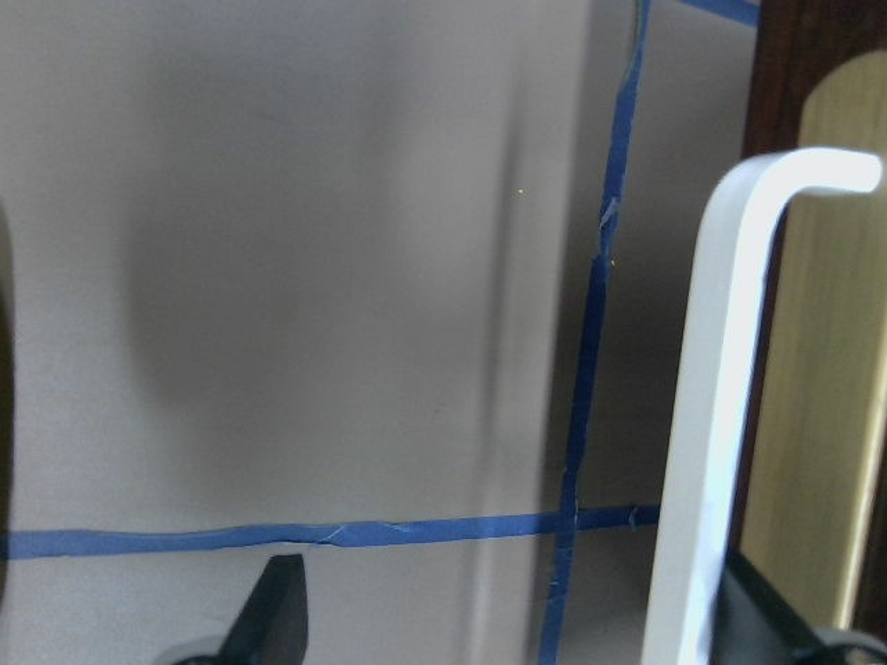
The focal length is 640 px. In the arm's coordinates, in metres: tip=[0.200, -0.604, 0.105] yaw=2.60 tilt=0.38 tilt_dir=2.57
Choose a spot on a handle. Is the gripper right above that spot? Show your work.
Handle: pixel (714, 417)
Spot straight below the gripper: (378, 445)
Error right in the picture ≈ 0.032 m
Error up in the picture ≈ 0.042 m
Picture right, in the arm's axes = (cos(yaw), sin(yaw)) = (cos(2.60), sin(2.60)) = (-0.857, 0.516)
Picture up, in the arm's axes = (-sin(yaw), cos(yaw)) = (-0.516, -0.857)
Move = error right × picture right + error up × picture up = 0.032 × (-0.857, 0.516) + 0.042 × (-0.516, -0.857) = (-0.049, -0.019) m
Goal = tip + move = (0.200, -0.604) + (-0.049, -0.019) = (0.151, -0.623) m
Distance to move = √((-0.049)² + (-0.019)²) = 0.053 m
Lined up (within 0.02 m)? 0.053 ≥ 0.02, so no
